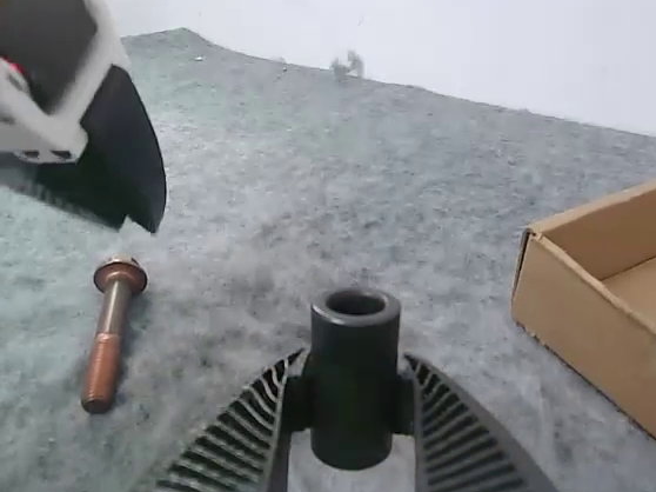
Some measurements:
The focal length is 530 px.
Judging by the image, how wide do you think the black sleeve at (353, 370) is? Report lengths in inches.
0.8 in
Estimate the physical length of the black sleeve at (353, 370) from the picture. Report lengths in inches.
1.6 in
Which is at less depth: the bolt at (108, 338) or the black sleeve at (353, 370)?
the black sleeve
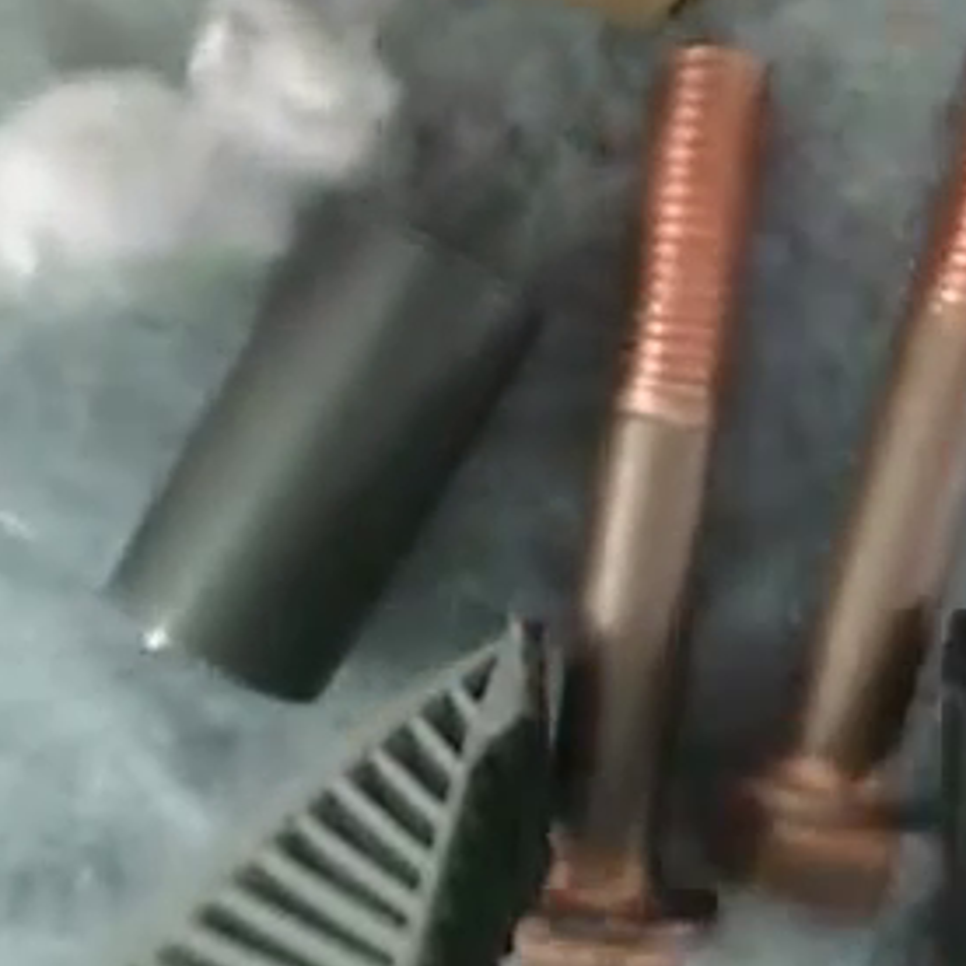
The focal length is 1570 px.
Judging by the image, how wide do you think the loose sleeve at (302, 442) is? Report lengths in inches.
0.7 in
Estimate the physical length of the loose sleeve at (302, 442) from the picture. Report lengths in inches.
1.3 in
